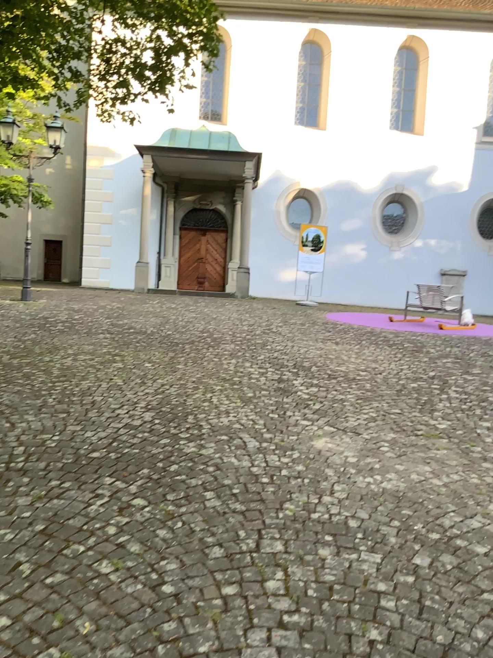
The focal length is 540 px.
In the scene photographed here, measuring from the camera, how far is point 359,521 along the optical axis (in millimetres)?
2740

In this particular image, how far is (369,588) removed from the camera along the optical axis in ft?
7.11

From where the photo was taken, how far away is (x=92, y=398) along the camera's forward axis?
4.62 metres

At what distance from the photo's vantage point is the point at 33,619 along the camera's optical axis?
1.89 metres

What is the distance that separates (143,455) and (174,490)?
565mm

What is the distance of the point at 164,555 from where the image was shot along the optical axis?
91.9 inches

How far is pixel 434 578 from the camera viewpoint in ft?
7.40

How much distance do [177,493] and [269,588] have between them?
3.08ft

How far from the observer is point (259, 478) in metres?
3.22

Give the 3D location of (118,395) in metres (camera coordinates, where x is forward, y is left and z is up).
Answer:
(4.75, 1.11, -0.65)

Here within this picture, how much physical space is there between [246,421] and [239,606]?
7.69 feet

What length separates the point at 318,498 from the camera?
118 inches

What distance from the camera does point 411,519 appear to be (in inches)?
110

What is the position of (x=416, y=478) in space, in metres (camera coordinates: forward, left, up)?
(3.35, -1.05, -0.96)

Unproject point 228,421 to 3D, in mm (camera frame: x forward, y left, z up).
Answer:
(4301, 134, -787)

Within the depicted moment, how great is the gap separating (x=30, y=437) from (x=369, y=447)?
235 cm

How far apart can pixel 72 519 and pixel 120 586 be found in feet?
2.01
